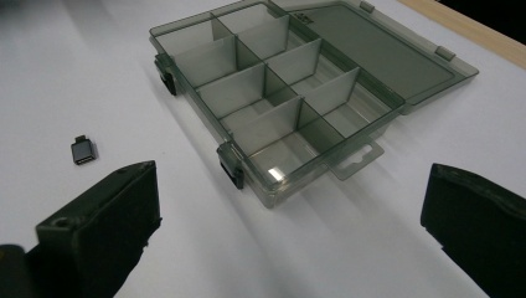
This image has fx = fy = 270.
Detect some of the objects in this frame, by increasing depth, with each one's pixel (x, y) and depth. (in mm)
clear plastic compartment box: [294, 96], 210 mm
black USB adapter: [82, 150], 214 mm

